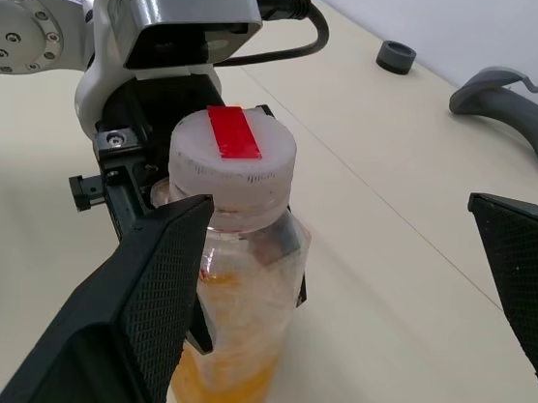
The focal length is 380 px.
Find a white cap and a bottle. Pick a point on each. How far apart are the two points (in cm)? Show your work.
White cap: at (249, 189), depth ~ 11.6 cm
Bottle: at (255, 247), depth ~ 12.9 cm
Offset in the image plane ~ 2.0 cm
Depth offset = 12.9 - 11.6 = 1.3 cm
Distance = sqrt(offset in the image plane**2 + depth offset**2) = sqrt(2.0**2 + 1.3**2) = 2.4 cm
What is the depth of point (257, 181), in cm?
11.5
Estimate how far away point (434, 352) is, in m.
0.272
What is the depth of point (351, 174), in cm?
41.1
